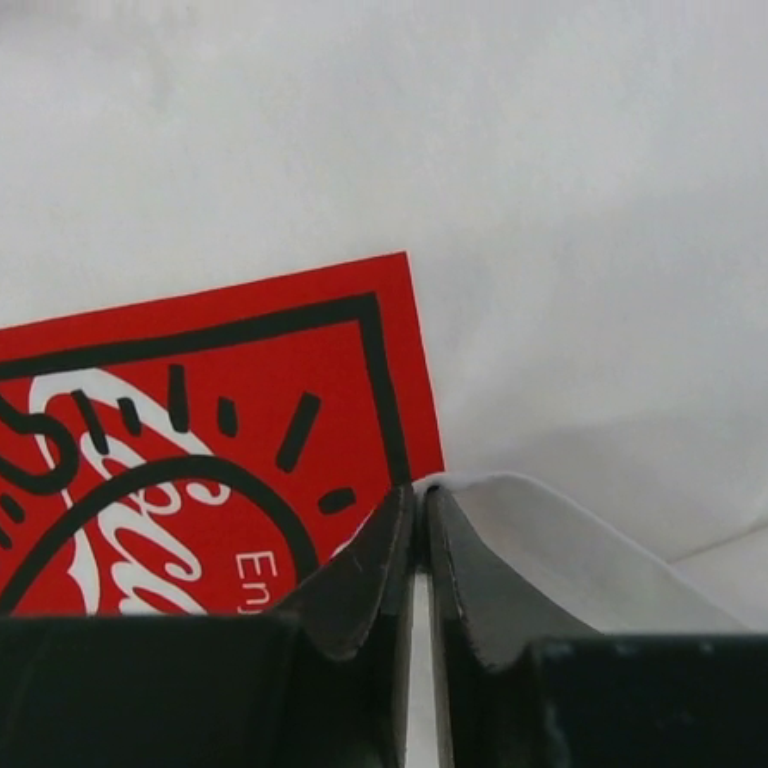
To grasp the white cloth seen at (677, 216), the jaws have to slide right.
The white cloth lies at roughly 17 centimeters from the camera.
